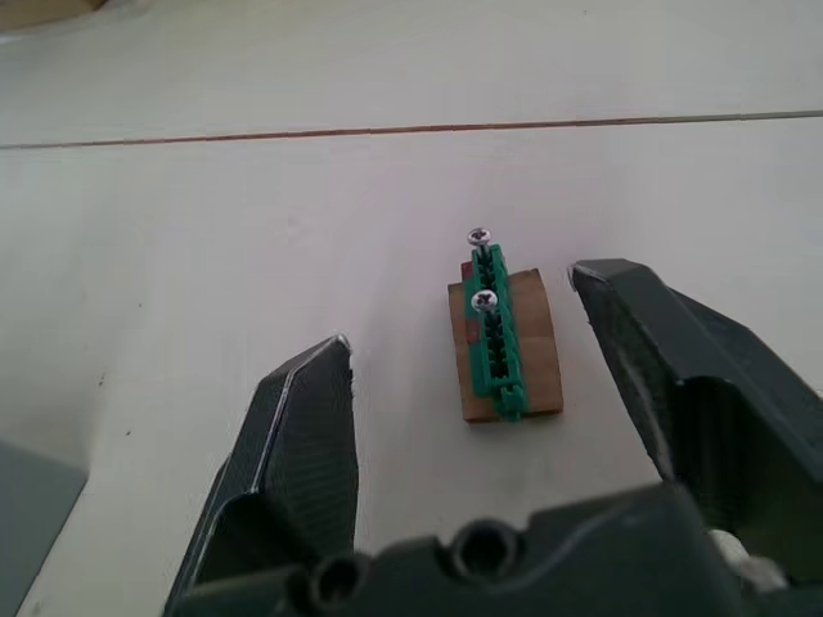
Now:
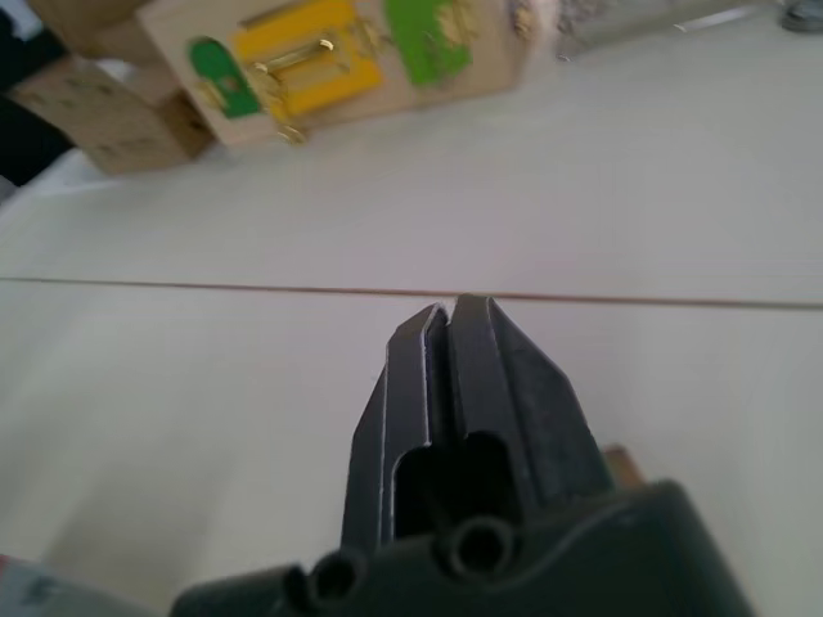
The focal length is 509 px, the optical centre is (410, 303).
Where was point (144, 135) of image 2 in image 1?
out of view
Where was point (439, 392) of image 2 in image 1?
on the gripper
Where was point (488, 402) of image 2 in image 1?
on the gripper
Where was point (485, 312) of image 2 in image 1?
on the gripper
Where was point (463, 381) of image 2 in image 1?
on the gripper
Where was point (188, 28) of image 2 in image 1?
out of view
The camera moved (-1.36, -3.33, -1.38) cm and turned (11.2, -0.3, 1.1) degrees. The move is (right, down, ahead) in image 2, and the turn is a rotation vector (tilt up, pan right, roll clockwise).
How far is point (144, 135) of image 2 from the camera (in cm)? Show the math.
In image 1: out of view, so can't triangulate
Depth ≈ 47.9 cm
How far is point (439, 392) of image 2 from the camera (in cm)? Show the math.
In image 1: it moves with the camera, so can't triangulate
Depth ≈ 7.1 cm
